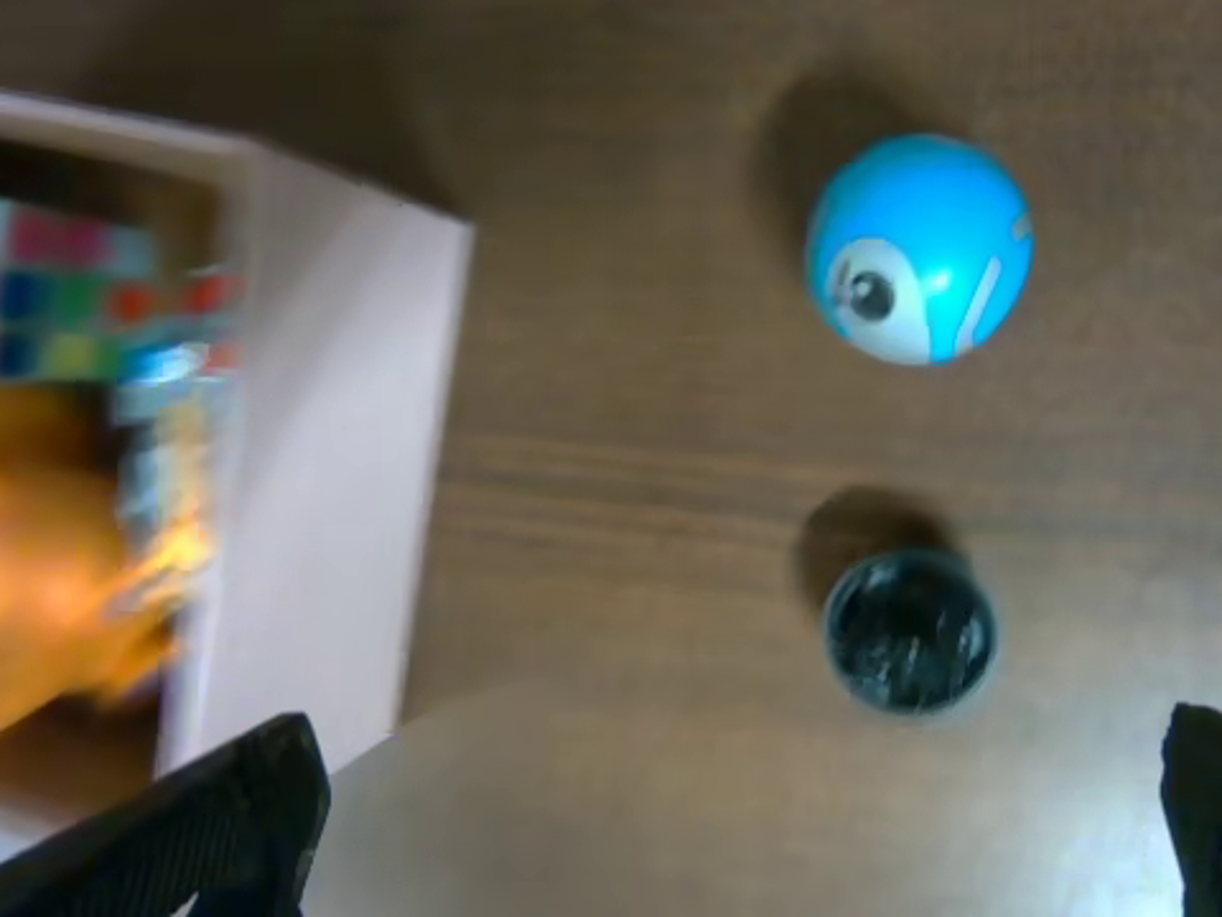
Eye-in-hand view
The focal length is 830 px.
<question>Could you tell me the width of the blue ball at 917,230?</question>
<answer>5.8 cm</answer>
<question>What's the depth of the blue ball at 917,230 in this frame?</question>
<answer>20.4 cm</answer>
